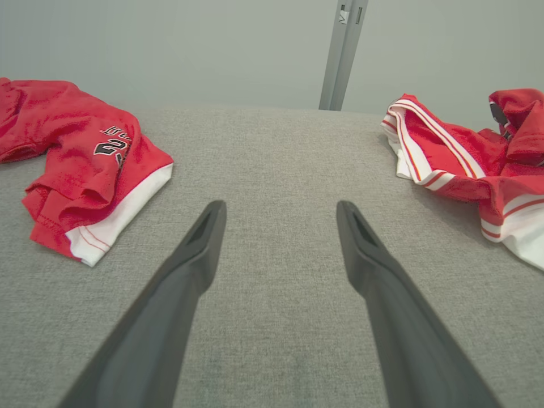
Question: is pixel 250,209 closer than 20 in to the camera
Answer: Yes

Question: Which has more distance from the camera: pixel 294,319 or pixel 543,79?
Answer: Pixel 543,79 is more distant.

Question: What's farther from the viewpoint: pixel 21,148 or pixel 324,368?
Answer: Pixel 21,148 sits farther back.

